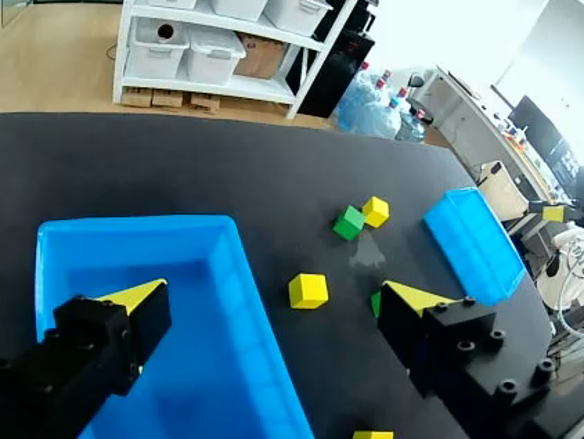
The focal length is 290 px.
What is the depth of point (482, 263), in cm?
38.5
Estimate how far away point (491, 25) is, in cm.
236.0
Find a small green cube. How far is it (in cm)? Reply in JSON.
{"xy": [348, 227], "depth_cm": 38.2}
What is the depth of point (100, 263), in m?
0.23
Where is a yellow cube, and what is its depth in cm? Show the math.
Pixel: (307, 290)
Edges: (289, 290), (327, 290)
Span in pixels = 327 − 289 = 38 px
True span ≈ 4.0 cm
Depth = focal length × true span ÷ span in pixels = 290 × 4.0 ÷ 38 = 30.5 cm
